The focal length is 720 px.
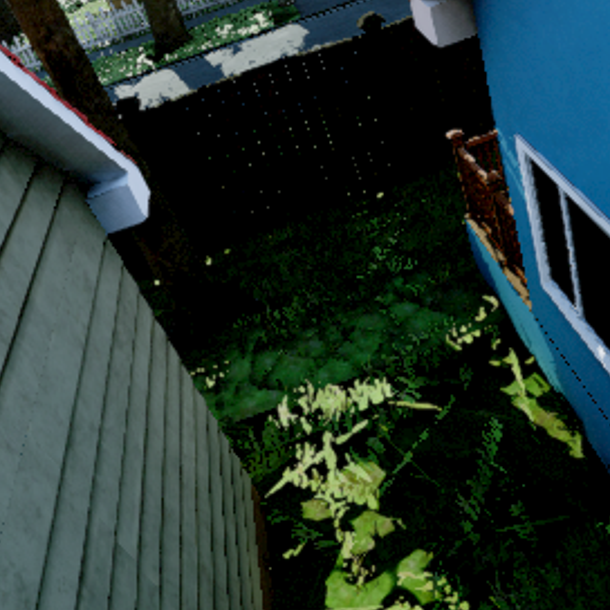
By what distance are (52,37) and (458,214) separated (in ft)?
17.1

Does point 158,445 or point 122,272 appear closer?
point 158,445

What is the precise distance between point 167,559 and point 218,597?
0.79m

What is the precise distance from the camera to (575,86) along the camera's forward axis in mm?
3578

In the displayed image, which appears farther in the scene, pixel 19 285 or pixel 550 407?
pixel 550 407

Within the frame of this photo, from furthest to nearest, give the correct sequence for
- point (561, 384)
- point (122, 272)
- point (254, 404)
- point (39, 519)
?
point (254, 404)
point (561, 384)
point (122, 272)
point (39, 519)

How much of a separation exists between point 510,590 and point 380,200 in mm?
6319

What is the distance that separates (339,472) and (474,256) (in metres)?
3.06

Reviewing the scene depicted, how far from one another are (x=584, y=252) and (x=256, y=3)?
21071mm

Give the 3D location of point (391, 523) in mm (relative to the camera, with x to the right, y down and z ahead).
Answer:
(793, 1900, 6422)

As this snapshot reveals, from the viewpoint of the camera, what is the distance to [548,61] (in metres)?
3.82

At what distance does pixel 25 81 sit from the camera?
3809mm

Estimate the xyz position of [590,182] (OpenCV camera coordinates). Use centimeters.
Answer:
(163, -70, 387)

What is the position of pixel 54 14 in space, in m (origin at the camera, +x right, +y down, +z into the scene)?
(-2.44, -2.90, 7.25)

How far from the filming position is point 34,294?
3.81 metres

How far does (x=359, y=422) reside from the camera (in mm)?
7550

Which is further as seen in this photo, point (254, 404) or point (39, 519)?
point (254, 404)

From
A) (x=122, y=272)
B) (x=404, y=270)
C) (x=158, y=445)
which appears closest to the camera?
(x=158, y=445)

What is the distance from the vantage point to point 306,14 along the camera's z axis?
67.8 ft

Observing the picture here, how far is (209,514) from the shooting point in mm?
5219

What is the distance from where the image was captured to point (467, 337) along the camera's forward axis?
25.4 ft

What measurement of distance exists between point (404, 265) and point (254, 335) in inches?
81.2

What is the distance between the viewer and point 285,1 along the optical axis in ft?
71.1
